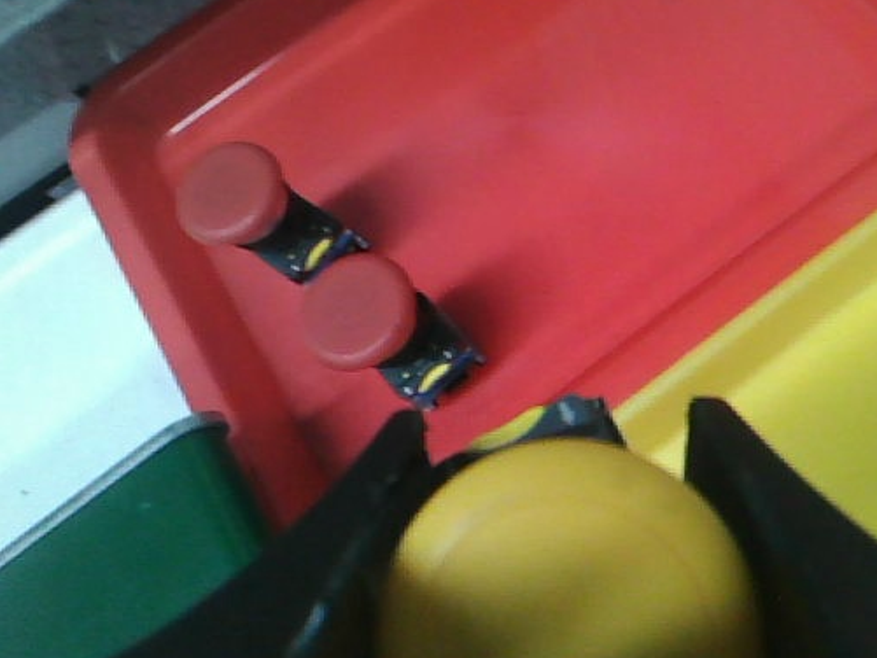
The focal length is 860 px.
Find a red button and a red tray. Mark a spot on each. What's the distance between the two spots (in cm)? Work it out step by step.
Red button: pixel (231, 196), depth ≈ 29.7 cm
Red tray: pixel (604, 86), depth ≈ 36.9 cm
Gap in the image plane ≈ 14.2 cm
Depth gap = 36.9 − 29.7 = 7.2 cm
Total distance = √(gap in the image plane² + depth gap²) = √(14.2² + 7.2²) = 15.9 cm
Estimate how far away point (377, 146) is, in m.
0.383
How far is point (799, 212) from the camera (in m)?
0.320
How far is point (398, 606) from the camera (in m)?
0.083
